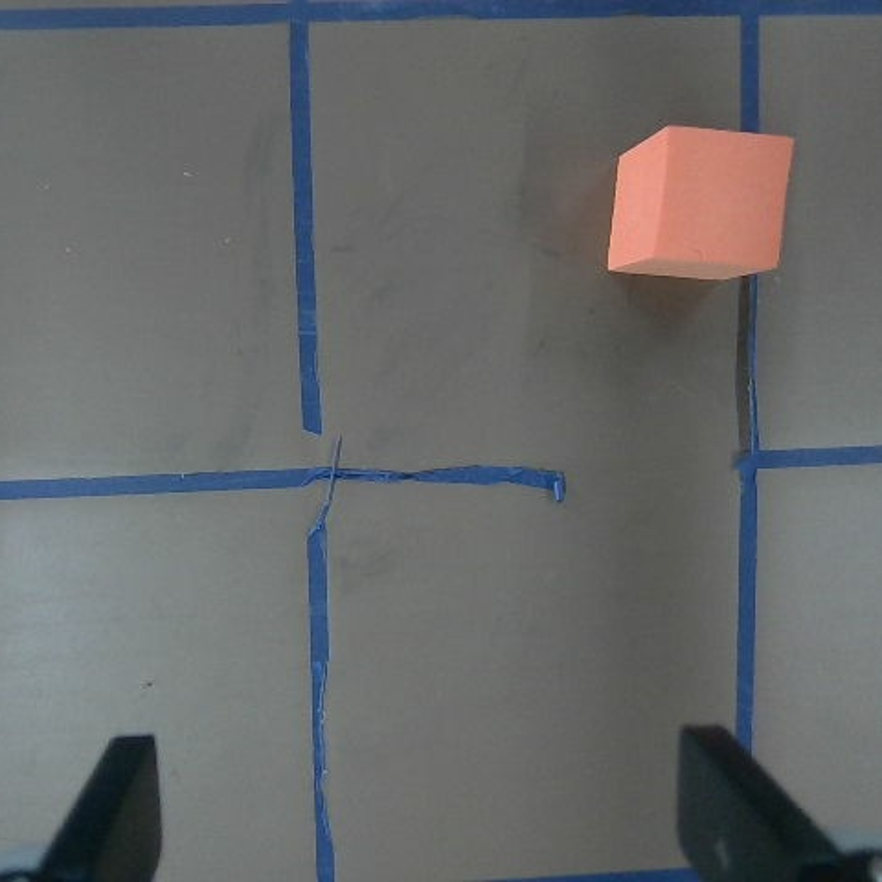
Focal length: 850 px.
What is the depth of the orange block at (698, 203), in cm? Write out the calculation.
Actual size ≈ 7.8 cm
Opposite edges: (616, 195), (784, 212)
Size in pixels = √((784 − 616)² + (212 − 195)²) = 169 px
Depth = focal length × actual size / size in pixels = 850 × 7.8 / 169 = 39.2 cm
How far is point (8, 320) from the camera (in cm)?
43.5
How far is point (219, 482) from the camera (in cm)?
44.8
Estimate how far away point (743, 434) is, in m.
0.46
